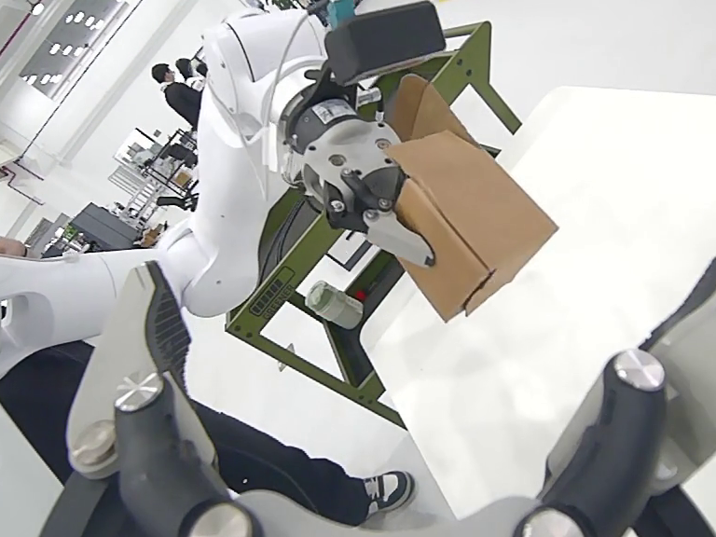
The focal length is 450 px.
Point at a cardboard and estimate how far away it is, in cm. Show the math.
Position in the image: (480, 224)
Edge pixels: (389, 149), (508, 282)
Apparent span = √((508 − 389)² + (282 − 149)²) = 178 px
Physical span ≈ 12.2 cm
Depth = focal length × physical span ÷ apparent span = 450 × 12.2 ÷ 178 = 30.8 cm
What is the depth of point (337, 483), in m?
1.212
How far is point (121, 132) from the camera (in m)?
5.866
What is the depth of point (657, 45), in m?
1.693
